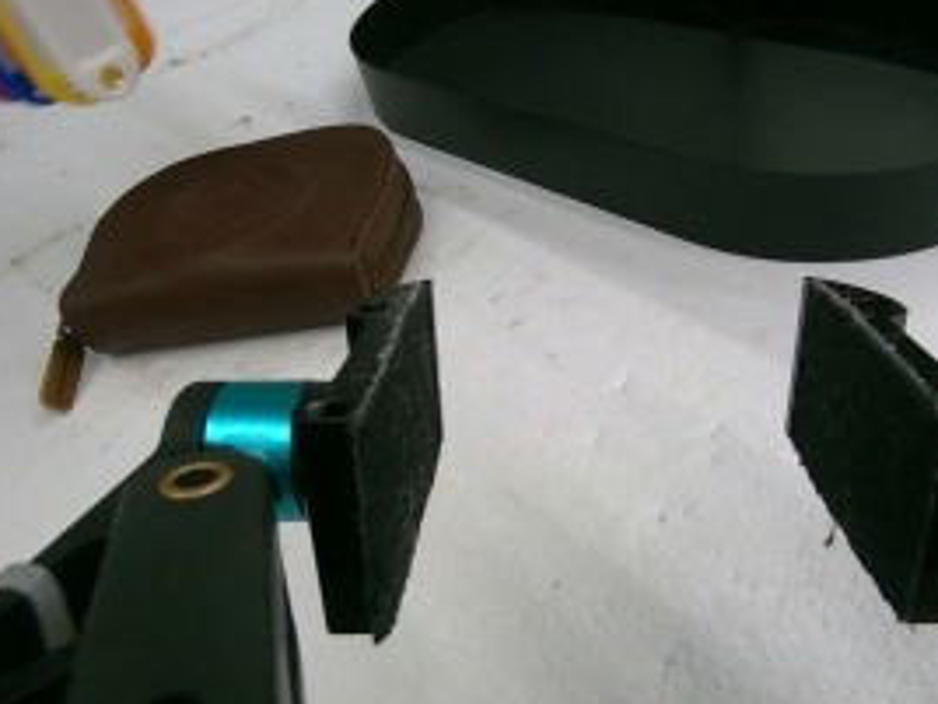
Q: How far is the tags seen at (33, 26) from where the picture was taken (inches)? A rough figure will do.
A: About 8 inches from the camera.
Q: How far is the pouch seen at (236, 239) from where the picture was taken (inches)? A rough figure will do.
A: About 9 inches from the camera.
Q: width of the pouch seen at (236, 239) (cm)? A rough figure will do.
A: Somewhere near 11 centimeters.
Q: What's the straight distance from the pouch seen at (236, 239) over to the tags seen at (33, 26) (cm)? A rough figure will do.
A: I get 7 centimeters.
